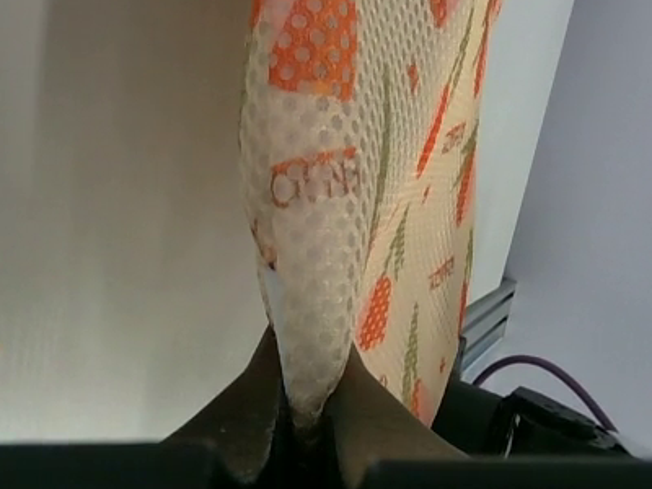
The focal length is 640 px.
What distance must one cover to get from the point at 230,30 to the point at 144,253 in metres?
0.076

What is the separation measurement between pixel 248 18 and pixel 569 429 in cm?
32.6

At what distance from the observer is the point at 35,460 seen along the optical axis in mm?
34

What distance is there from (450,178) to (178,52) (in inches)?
3.58

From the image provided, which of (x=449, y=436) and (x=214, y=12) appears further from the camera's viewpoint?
(x=449, y=436)

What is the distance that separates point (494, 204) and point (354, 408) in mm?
494

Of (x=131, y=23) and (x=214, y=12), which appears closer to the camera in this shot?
(x=131, y=23)

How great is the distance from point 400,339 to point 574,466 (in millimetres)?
149

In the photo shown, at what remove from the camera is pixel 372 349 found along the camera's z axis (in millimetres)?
163

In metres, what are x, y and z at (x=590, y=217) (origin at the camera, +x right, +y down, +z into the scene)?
(0.286, -0.029, 0.694)

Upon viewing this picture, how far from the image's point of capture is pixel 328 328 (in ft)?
0.314

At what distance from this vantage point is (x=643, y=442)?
69.8cm

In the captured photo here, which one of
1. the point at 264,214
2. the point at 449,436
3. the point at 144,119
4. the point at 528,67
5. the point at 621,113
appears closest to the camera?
the point at 264,214

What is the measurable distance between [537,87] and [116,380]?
1.619ft

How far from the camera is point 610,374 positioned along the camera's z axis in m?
0.705

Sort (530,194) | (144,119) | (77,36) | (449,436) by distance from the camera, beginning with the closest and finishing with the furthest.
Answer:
(77,36), (144,119), (449,436), (530,194)

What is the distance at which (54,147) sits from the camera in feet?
0.522

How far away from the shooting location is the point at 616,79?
0.664 metres

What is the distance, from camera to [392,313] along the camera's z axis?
174mm

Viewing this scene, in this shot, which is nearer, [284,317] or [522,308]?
[284,317]

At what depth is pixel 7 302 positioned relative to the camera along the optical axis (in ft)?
0.524

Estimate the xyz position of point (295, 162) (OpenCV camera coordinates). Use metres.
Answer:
(-0.004, -0.012, 0.090)

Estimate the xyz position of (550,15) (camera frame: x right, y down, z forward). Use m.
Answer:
(0.192, -0.196, 0.550)
